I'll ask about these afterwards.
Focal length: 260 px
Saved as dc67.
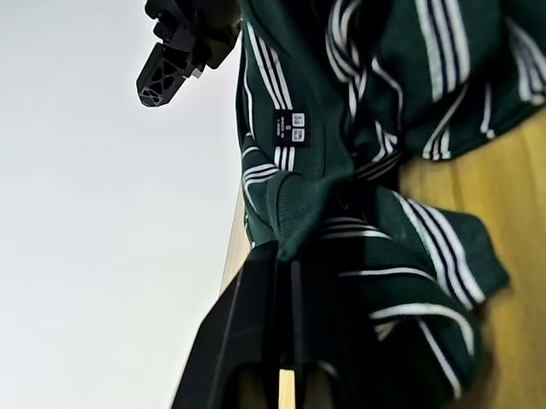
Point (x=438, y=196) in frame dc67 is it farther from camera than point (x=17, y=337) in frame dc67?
Nope.
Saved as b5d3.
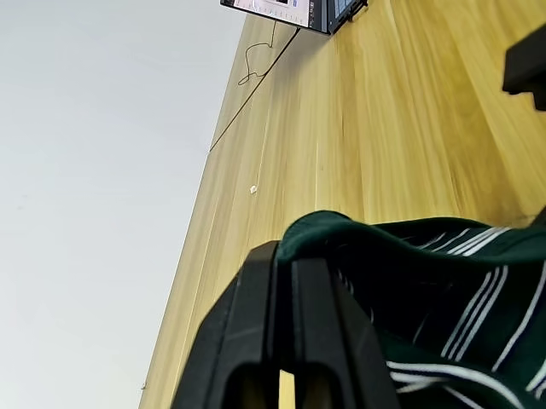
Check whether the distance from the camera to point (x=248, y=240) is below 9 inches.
Nope.
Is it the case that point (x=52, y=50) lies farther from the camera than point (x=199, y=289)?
Yep.
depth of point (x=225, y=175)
28.7 inches.
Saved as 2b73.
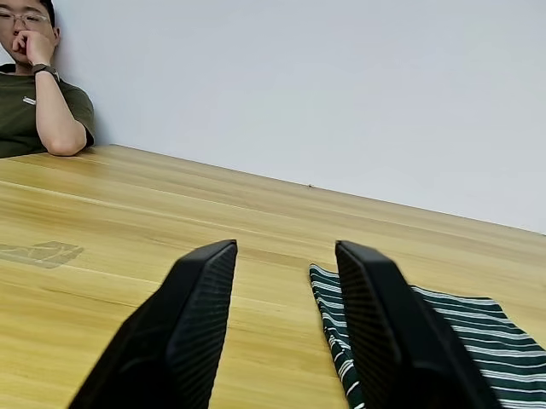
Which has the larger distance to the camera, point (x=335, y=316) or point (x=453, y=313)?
Point (x=453, y=313).
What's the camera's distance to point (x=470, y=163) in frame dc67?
4.1 inches.
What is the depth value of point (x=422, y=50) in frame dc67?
3.3 inches.
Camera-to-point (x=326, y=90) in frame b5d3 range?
16.4 inches.
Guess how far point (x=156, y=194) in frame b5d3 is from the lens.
32.1 inches.
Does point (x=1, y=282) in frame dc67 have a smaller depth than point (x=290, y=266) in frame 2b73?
Nope.
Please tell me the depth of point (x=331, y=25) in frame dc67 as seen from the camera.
3.5 inches.
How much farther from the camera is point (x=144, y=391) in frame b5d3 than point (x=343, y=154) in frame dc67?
21.4 inches.
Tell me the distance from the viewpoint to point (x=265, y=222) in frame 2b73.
20.2 inches.
